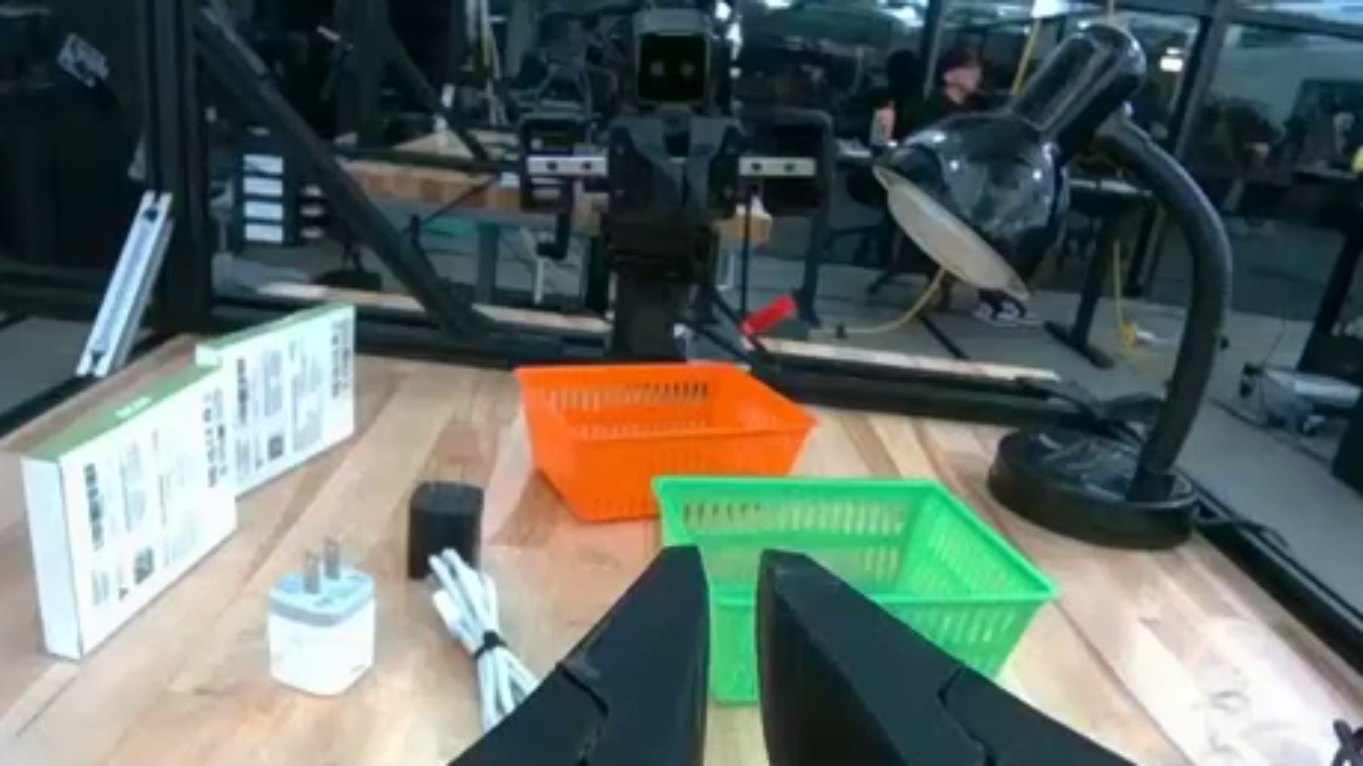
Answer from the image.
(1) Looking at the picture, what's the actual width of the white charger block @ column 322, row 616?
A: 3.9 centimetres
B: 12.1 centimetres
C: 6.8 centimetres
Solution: A
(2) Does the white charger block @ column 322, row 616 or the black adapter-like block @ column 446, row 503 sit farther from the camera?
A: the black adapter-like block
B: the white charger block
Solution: A
